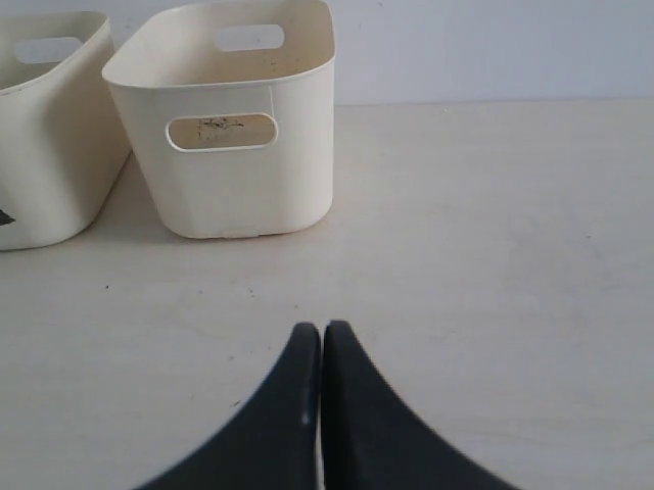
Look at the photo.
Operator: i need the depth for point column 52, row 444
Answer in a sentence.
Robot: In camera coordinates, point column 52, row 444 has a depth of 29.1cm.
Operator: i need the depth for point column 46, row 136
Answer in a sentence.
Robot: In camera coordinates, point column 46, row 136 has a depth of 39.5cm.
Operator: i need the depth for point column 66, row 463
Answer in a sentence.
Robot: In camera coordinates, point column 66, row 463 has a depth of 28.0cm.
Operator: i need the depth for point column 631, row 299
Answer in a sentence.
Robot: In camera coordinates, point column 631, row 299 has a depth of 35.4cm.
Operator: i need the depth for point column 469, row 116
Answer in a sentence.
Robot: In camera coordinates, point column 469, row 116 has a depth of 60.9cm.
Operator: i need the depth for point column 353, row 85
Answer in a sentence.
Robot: In camera coordinates, point column 353, row 85 has a depth of 64.1cm.
